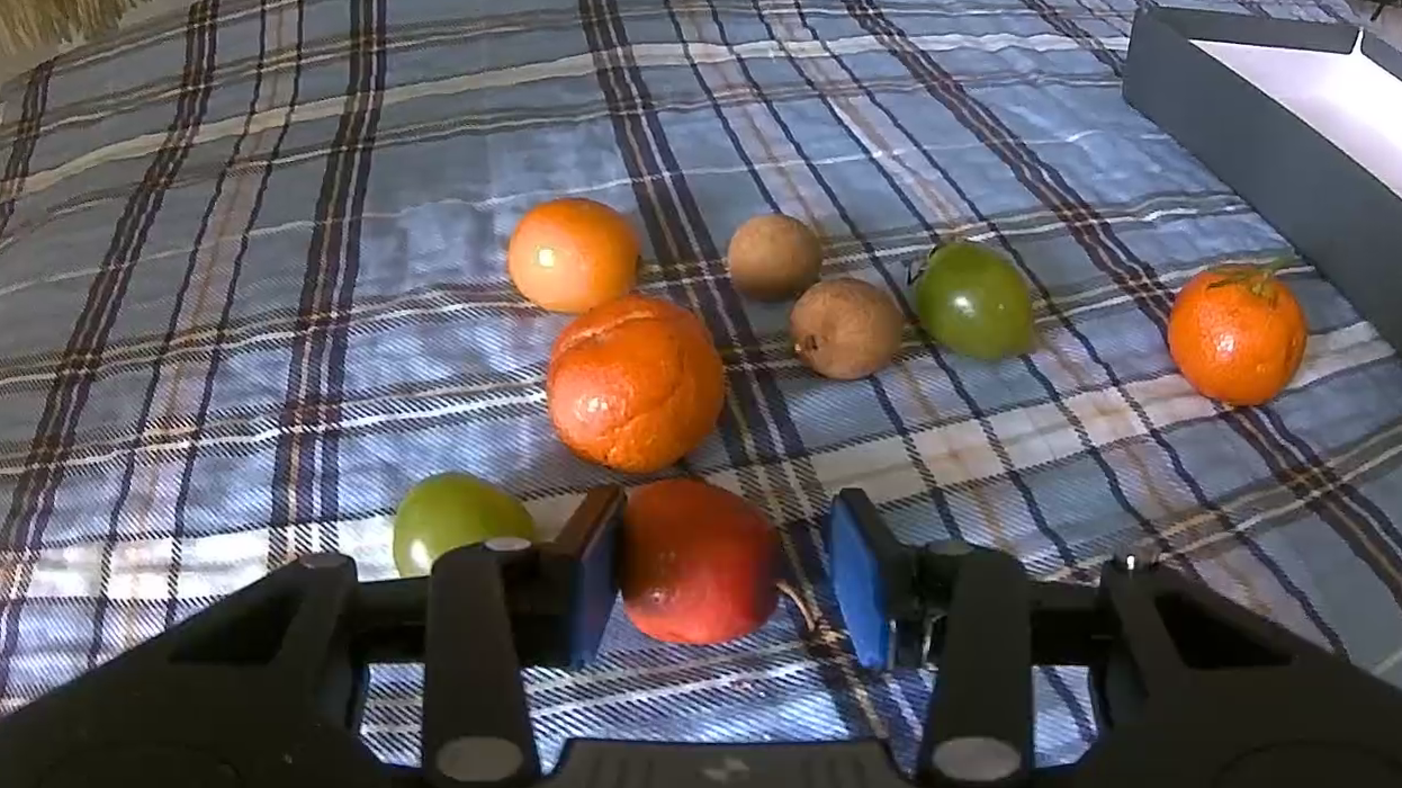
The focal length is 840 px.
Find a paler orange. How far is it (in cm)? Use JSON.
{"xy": [572, 254], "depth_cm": 20.9}
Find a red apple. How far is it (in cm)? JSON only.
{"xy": [697, 561], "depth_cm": 13.0}
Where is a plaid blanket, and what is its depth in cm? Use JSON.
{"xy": [282, 234], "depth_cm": 24.9}
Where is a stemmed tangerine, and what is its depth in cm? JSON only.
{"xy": [1236, 336], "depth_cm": 18.4}
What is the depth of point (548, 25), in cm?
35.7
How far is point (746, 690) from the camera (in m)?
0.140
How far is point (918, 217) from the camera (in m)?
0.258
